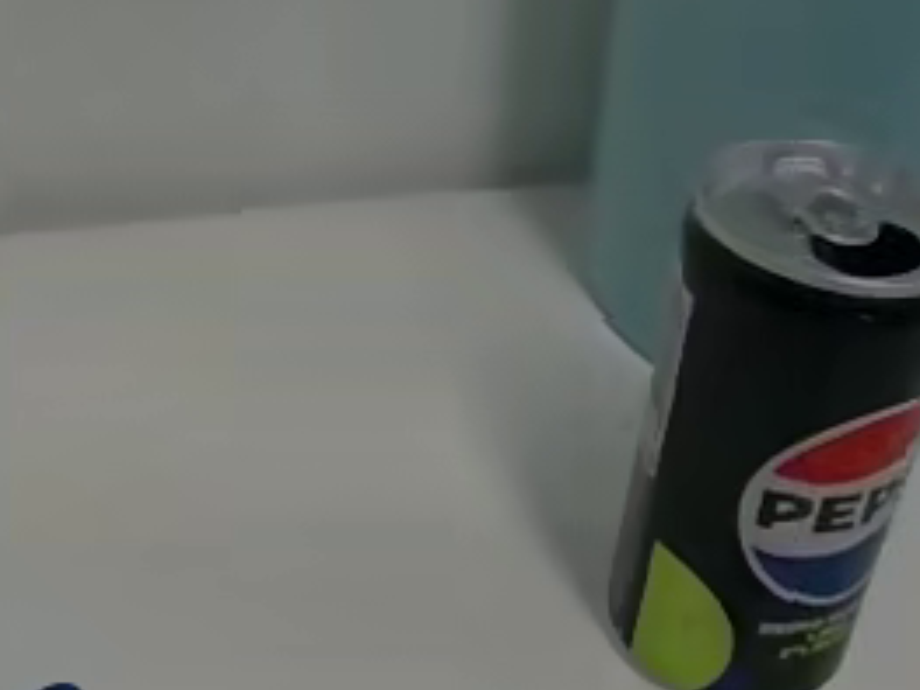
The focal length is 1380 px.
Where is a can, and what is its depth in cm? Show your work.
Position in the image: (785, 425)
Opposite edges: (652, 391), (911, 462)
Size in the image = sqrt((911 - 652)^2 + (462 - 391)^2) = 269 px
Actual size ≈ 4.8 cm
Distance from the camera = focal length * actual size / size in the image = 1380 * 4.8 / 269 = 24.6 cm
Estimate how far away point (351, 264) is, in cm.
39.4
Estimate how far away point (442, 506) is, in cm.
31.1
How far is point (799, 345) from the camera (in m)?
0.22
